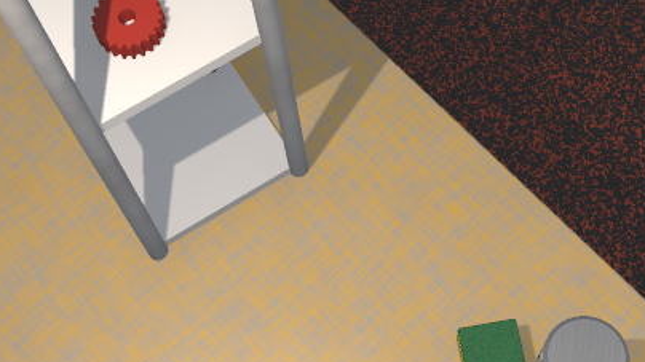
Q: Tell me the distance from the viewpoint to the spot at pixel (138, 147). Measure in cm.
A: 122
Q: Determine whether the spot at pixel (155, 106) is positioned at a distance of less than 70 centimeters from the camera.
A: No.
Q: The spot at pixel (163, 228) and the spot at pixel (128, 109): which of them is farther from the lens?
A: spot at pixel (163, 228)
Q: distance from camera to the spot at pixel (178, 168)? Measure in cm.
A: 120
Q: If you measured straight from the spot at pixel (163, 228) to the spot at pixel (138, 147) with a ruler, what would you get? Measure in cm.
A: 9
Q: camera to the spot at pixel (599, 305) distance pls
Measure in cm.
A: 114
